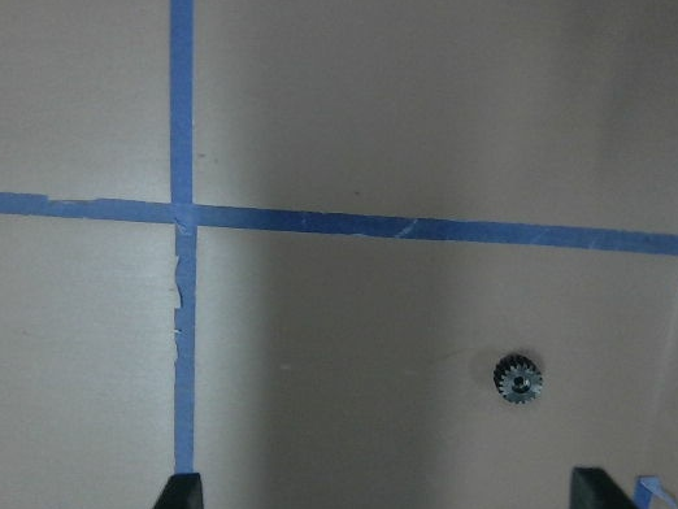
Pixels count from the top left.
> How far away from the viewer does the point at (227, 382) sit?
Approximately 30.1 cm.
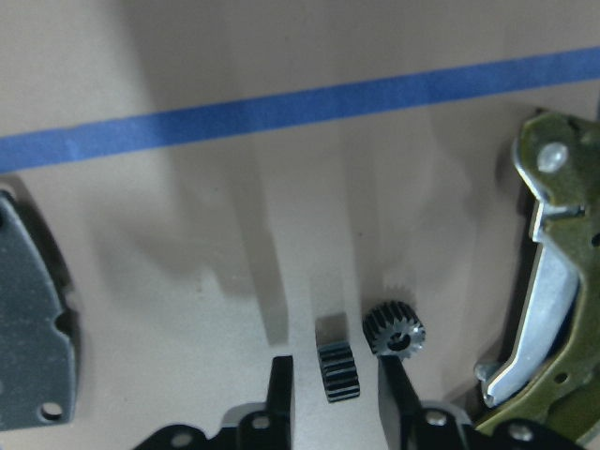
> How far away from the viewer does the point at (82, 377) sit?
Approximately 16.0 cm.
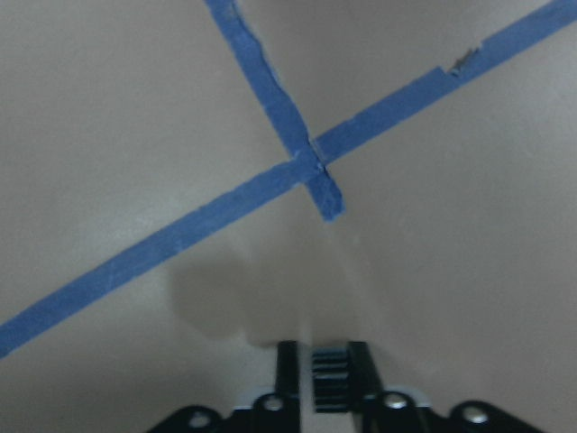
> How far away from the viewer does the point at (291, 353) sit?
Approximately 14.7 cm.
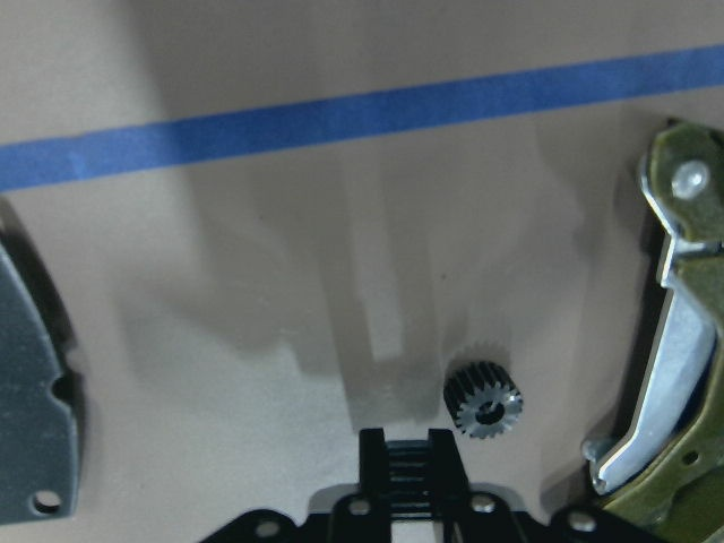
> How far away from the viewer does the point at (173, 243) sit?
Approximately 12.8 cm.
